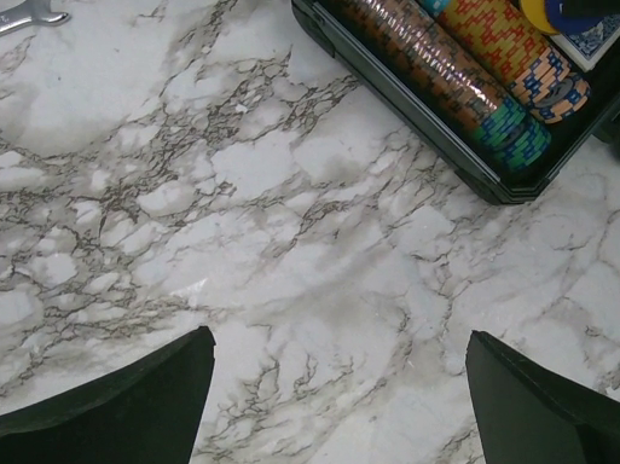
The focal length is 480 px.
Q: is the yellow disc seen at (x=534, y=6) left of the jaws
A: No
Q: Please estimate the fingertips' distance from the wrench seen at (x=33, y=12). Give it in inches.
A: Approximately 13.6 inches.
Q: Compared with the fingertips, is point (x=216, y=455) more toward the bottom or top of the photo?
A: Point (x=216, y=455) is nearer the bottom of the photo than the fingertips.
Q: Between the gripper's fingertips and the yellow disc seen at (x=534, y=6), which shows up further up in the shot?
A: In the shot, the yellow disc seen at (x=534, y=6) appears further up.
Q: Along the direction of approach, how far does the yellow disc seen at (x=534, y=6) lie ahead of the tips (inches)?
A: 10.6 inches from the fingertips.
